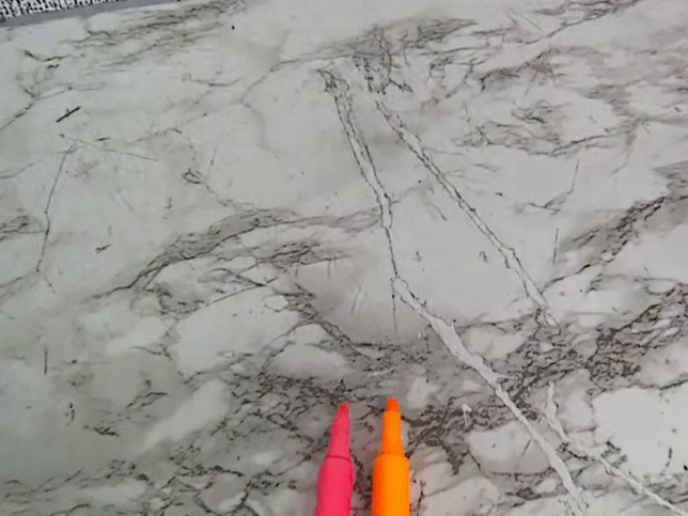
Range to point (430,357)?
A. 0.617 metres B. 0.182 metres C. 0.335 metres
C
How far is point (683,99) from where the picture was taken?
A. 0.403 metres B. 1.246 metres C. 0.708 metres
A
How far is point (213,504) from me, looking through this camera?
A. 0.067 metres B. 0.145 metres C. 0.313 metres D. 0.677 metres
C
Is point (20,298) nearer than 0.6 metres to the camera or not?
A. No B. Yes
B
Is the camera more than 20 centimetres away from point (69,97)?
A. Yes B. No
A
